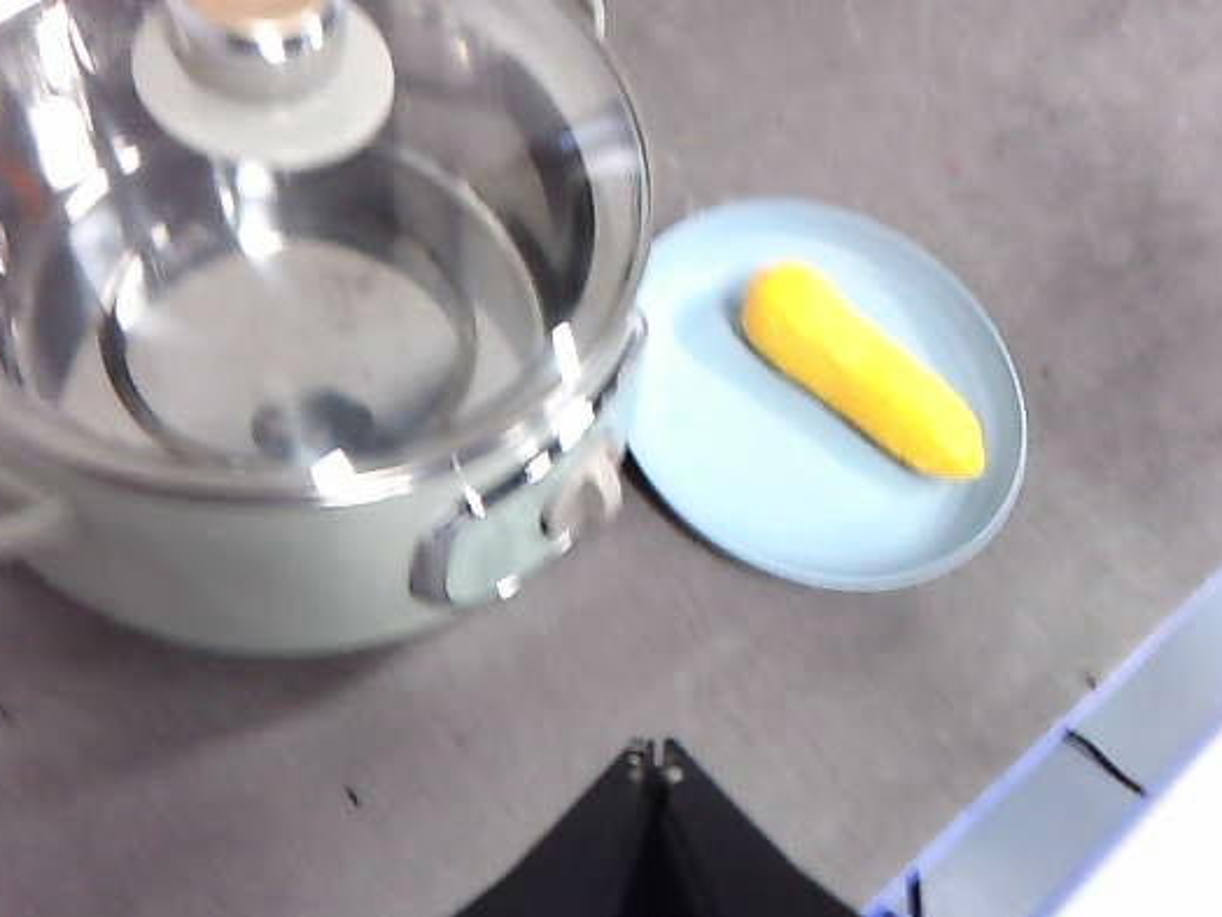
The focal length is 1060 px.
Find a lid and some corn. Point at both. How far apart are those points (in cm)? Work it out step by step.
Lid: at (360, 281), depth: about 43.7 cm
Corn: at (859, 365), depth: about 47.0 cm
Gap in the image plane: about 21.4 cm
Depth gap = 47.0 - 43.7 = 3.3 cm
Straight-line distance = sqrt(gap in the image plane^2 + depth gap^2) = sqrt(21.4^2 + 3.3^2) = 21.7 cm
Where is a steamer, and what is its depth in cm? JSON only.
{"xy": [243, 563], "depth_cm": 31.0}
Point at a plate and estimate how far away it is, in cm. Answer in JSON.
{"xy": [707, 467], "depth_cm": 46.6}
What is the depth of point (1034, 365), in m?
0.538
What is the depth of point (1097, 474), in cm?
51.7
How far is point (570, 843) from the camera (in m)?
0.102
